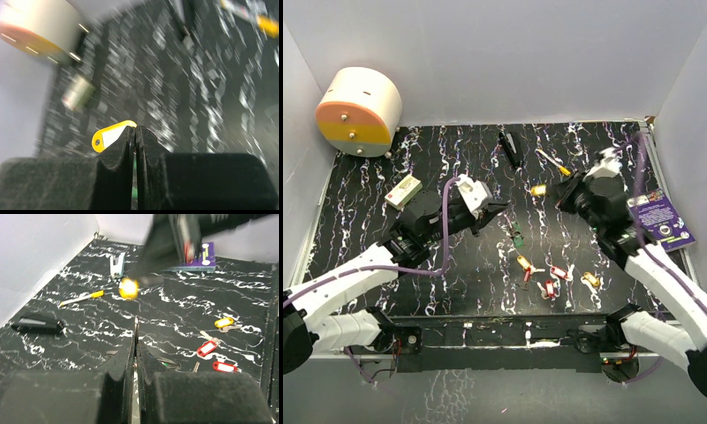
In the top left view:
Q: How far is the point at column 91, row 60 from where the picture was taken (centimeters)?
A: The depth is 64.0 cm.
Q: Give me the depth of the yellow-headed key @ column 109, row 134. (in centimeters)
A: Somewhere near 16.0 cm.
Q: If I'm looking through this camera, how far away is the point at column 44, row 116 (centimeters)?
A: I'd estimate 74.9 cm.
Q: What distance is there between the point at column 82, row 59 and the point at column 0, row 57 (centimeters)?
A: The distance is about 30.8 cm.
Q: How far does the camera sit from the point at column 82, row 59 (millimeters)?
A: Estimated at 683 mm.
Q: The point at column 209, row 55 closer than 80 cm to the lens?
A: Yes
